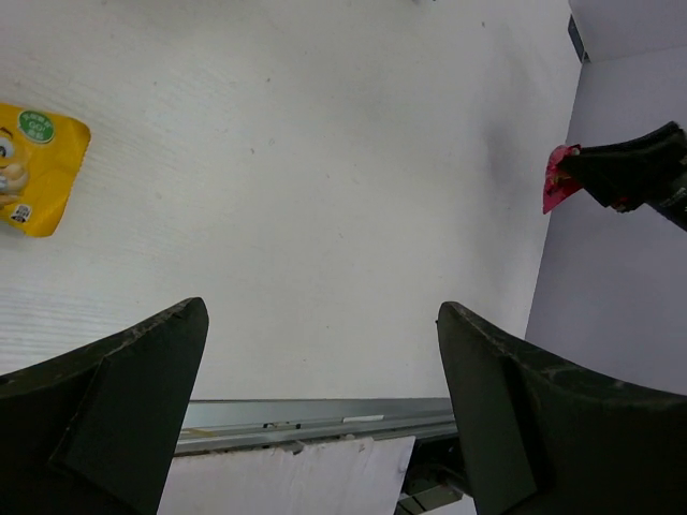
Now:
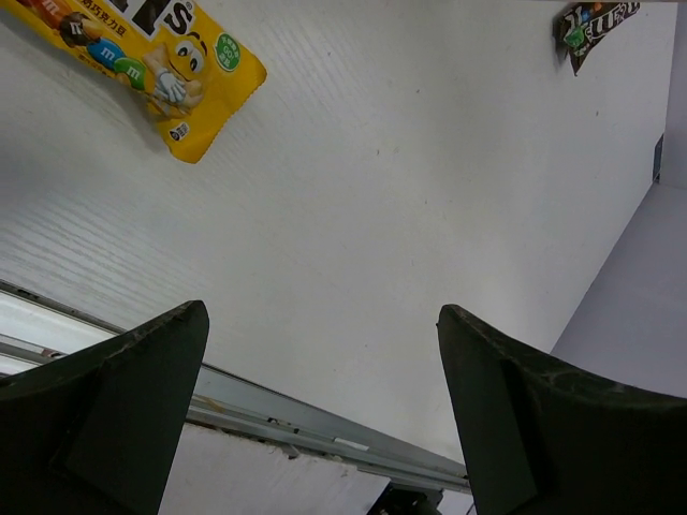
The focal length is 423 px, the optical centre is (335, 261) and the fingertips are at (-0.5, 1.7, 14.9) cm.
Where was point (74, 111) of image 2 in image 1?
out of view
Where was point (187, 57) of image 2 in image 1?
out of view
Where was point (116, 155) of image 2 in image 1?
out of view
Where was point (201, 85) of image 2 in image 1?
[20, 166]
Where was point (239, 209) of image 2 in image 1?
[131, 254]
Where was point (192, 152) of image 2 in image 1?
[48, 225]
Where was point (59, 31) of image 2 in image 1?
out of view
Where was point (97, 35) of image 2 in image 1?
out of view
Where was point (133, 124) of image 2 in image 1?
out of view
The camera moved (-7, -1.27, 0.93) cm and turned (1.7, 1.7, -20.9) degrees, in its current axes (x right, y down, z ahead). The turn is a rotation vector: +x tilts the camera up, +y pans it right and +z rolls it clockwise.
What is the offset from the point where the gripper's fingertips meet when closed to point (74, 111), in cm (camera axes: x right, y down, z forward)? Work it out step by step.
In image 1: out of view, so can't triangulate
Depth by eye ≈ 17.9 cm
Right of the camera ≈ -11.2 cm
Down from the camera ≈ -6.5 cm
From the fingertips = (right, down, depth) - fingertips = (-11.2, -6.5, 17.9) - (-0.5, 1.7, 14.9) = (-10.7, -8.2, 3.0) cm
Between the fingers? no
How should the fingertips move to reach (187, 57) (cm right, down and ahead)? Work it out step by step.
In image 1: out of view, so can't triangulate
Depth by eye ≈ 17.6 cm
Right of the camera = (x - centre x) · depth / focal length = (187 - 335) · 17.6 / 423 = -6.2 cm
Down from the camera = (y - centre y) · depth / focal length = (57 - 261) · 17.6 / 423 = -8.5 cm
From the fingertips = (right, down, depth) - fingertips = (-6.2, -8.5, 17.6) - (-0.5, 1.7, 14.9) = (-5.7, -10.2, 2.7) cm
Between the fingers? no
